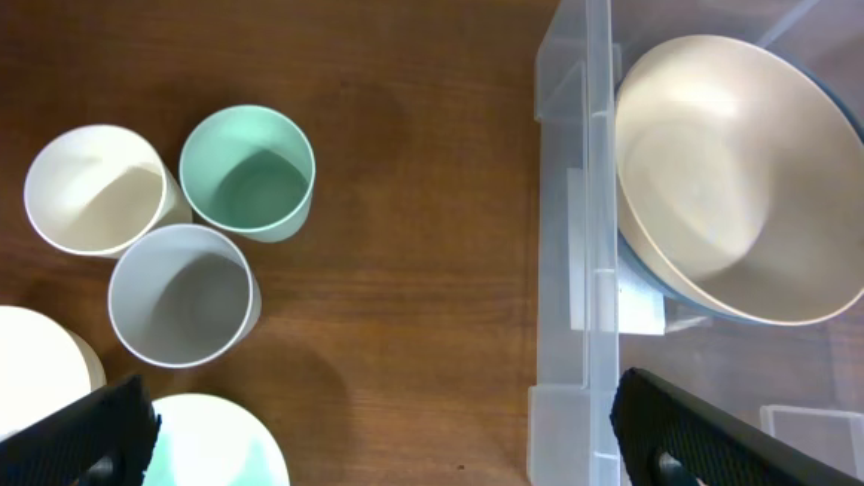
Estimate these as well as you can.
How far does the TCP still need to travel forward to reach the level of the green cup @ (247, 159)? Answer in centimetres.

25.8 centimetres

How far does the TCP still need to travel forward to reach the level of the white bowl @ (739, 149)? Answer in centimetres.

28.9 centimetres

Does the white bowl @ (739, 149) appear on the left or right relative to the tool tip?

right

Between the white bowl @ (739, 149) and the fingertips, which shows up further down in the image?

the fingertips

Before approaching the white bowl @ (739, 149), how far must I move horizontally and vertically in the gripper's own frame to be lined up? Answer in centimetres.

27.1 centimetres to the right / 3.6 centimetres down

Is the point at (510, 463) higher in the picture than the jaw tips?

no

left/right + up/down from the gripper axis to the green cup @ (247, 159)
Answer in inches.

4.0 inches to the left / 1.4 inches down

